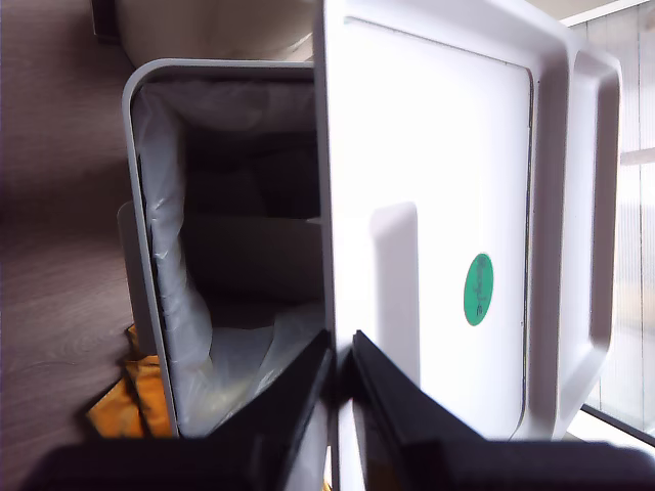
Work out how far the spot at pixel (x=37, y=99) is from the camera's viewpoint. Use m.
roughly 0.800 m
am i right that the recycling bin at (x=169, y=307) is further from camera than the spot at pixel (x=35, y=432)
no
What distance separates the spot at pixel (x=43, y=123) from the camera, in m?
roughly 0.808 m
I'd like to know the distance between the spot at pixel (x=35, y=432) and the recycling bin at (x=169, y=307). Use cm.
roughly 80.8 cm
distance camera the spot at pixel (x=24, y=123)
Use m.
roughly 0.795 m
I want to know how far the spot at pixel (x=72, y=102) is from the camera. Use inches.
roughly 32.4 in
